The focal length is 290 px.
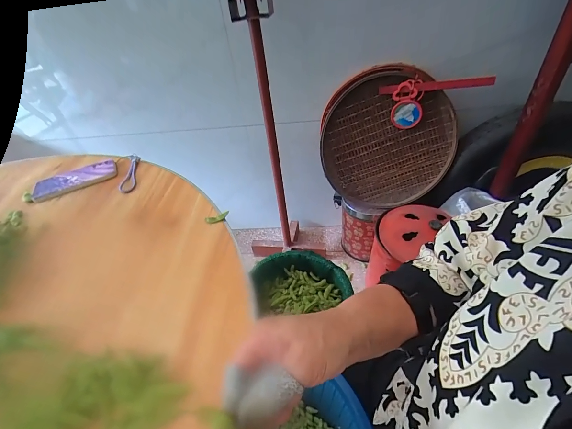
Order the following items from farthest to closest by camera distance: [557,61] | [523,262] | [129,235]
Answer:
[557,61] → [129,235] → [523,262]

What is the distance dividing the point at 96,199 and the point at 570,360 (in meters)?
0.68

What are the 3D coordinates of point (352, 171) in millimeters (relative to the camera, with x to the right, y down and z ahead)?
(278, -181, 1197)

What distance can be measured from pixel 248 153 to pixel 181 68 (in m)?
0.49

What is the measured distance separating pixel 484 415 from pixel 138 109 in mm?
1589

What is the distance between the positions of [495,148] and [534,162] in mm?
152

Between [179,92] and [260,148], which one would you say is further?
[260,148]

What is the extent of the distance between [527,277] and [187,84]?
130.8 cm

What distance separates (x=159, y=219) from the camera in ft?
1.64

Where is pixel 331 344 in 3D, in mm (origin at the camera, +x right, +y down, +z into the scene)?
(34, 97, 213)

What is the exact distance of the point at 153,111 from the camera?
1375mm

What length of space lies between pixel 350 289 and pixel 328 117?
2.240 ft

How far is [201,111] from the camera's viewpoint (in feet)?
4.24

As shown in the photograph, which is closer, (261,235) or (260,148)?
(260,148)

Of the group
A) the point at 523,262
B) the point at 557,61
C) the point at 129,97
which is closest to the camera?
the point at 523,262

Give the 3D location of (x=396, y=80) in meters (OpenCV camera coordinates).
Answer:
(0.429, -0.522, 1.114)

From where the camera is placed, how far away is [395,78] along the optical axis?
111.6 cm

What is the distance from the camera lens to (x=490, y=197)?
111.6 centimetres

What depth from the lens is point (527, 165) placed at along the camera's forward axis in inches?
42.47

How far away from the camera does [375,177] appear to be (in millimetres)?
1197

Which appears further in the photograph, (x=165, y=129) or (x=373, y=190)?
(x=165, y=129)

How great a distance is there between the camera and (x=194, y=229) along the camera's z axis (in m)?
0.48

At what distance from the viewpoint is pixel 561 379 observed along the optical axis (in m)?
0.15
